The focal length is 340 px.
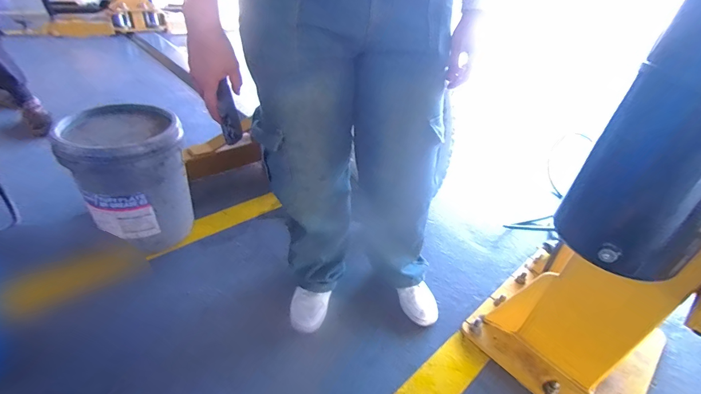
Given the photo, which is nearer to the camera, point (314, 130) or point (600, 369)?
point (314, 130)

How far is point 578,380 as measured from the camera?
0.83 metres

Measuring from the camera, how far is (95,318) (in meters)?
0.79

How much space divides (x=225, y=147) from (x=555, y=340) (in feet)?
4.29

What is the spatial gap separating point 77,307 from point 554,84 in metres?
1.59

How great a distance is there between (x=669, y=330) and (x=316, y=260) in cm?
106.1

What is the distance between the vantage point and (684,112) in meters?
0.40

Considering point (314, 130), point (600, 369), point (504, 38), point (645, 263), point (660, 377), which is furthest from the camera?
point (504, 38)

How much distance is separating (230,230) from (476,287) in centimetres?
85.2

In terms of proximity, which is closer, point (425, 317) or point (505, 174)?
point (425, 317)

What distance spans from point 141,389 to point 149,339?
11.9 cm

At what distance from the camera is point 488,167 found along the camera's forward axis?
54.94 inches

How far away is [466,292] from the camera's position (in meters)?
1.05

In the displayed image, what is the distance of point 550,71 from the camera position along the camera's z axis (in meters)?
1.21

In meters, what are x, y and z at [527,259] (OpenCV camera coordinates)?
(0.627, 0.220, 1.195)

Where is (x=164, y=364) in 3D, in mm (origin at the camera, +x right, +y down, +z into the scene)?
(-426, 384, 774)

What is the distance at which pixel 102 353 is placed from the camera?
74.0cm

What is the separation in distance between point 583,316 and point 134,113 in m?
1.33

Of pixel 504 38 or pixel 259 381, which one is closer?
pixel 259 381

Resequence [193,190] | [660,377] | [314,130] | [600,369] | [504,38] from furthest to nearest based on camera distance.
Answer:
1. [193,190]
2. [504,38]
3. [660,377]
4. [600,369]
5. [314,130]

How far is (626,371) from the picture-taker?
0.87m

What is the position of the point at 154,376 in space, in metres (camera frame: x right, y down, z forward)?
(-0.432, 0.396, 0.744)

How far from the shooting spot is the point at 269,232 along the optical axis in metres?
1.18
